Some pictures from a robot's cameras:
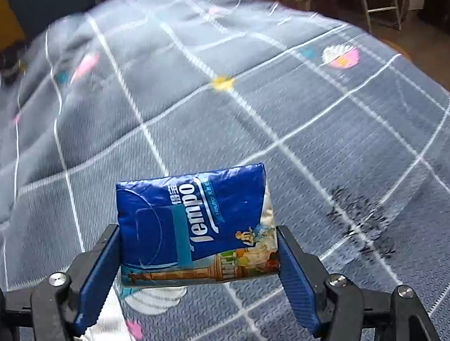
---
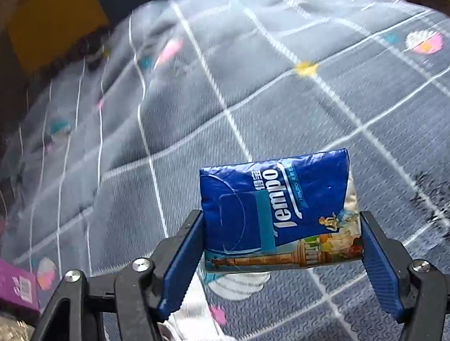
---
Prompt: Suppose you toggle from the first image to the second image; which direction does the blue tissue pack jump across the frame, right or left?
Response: Right

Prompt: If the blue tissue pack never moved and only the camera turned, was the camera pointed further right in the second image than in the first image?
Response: No

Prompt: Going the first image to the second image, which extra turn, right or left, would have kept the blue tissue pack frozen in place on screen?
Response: Right

